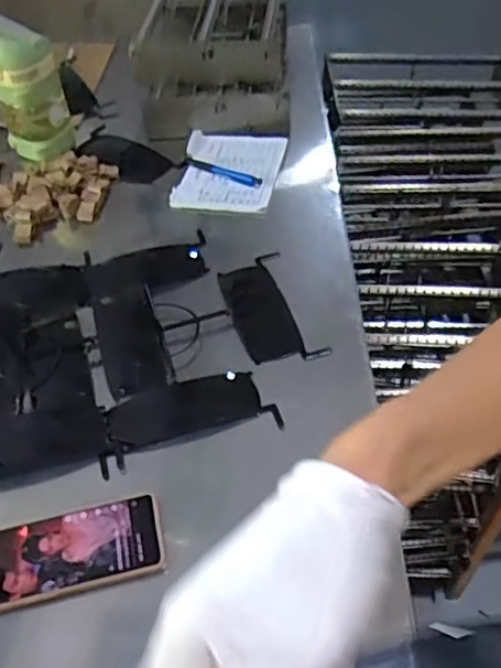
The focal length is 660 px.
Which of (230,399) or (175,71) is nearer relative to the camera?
(230,399)

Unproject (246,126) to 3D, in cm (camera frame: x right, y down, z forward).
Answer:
(-0.3, -29.5, 100.8)

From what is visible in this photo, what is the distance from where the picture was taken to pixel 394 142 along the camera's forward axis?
3.516ft

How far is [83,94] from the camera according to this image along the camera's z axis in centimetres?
111.8

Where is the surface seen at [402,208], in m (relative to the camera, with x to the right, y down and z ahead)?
(0.215, -0.172, 0.944)

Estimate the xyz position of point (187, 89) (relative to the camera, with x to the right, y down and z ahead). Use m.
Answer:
(-0.090, -0.355, 1.046)

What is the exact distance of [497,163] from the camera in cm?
97.9

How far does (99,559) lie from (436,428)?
14.47 inches

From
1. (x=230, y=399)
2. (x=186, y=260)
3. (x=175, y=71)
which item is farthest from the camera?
(x=175, y=71)

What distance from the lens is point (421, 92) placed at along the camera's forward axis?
1.143 metres

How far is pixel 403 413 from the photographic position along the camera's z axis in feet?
0.867

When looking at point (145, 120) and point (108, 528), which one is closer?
point (108, 528)

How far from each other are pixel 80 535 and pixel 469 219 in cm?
71.0

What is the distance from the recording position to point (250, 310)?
31.82 inches

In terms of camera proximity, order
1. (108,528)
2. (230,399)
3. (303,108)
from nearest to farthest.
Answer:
(108,528) < (230,399) < (303,108)

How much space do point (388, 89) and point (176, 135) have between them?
1.220 feet

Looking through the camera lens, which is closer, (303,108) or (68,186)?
(68,186)

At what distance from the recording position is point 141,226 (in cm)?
154.4

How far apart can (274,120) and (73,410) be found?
545 mm

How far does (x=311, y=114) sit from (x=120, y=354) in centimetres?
58.8

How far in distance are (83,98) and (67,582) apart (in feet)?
2.695

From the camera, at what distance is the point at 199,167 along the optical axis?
95.6 centimetres

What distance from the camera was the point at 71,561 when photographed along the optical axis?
0.537 meters
